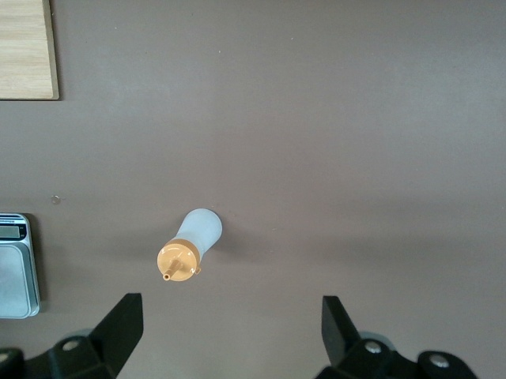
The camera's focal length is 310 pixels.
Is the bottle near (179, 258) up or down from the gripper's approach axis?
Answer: Down
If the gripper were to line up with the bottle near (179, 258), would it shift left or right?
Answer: Left
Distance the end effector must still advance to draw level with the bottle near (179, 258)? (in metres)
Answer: About 0.226m
